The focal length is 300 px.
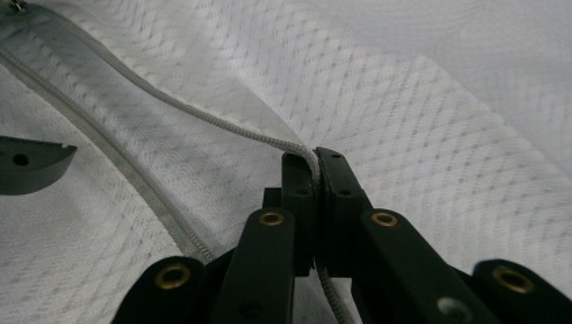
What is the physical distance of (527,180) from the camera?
0.396 feet

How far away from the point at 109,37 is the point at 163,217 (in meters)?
0.076

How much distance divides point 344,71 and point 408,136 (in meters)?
0.041

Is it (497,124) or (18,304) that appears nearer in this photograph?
(18,304)

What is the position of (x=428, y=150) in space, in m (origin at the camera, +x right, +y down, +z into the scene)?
(0.060, -0.005, 0.124)

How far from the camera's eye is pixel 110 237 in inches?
3.90

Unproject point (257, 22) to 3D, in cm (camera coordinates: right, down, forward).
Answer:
(-1.4, -6.9, 14.6)

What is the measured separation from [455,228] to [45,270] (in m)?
0.144

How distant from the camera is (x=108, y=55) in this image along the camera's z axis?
0.364ft

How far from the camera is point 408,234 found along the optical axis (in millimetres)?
63

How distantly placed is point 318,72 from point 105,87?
3.59 inches

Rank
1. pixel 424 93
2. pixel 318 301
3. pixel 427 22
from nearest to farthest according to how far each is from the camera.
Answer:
pixel 318 301 < pixel 424 93 < pixel 427 22

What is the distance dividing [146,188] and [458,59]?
161mm

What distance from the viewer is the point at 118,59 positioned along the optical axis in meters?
0.111

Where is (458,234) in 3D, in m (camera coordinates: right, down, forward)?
(0.066, 0.028, 0.113)

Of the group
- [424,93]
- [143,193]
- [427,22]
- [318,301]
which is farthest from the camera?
[427,22]

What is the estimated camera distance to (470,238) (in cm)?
11.3

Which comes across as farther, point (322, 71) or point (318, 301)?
point (322, 71)

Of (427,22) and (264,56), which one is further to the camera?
(427,22)

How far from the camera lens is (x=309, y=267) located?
80 millimetres

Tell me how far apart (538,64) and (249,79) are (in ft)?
0.512

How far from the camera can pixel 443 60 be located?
15.1cm

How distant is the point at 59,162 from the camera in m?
0.074
